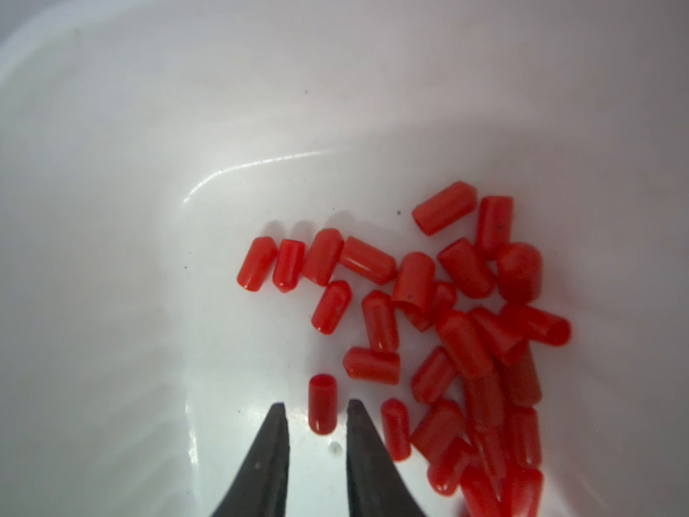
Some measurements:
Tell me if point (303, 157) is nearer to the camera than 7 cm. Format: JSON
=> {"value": false}
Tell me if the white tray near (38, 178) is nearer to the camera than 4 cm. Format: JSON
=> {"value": false}
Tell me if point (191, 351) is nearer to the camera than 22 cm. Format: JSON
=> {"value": true}
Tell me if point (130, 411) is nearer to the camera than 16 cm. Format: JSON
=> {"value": true}
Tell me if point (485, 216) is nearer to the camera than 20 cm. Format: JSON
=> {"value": true}
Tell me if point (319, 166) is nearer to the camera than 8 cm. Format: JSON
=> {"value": false}
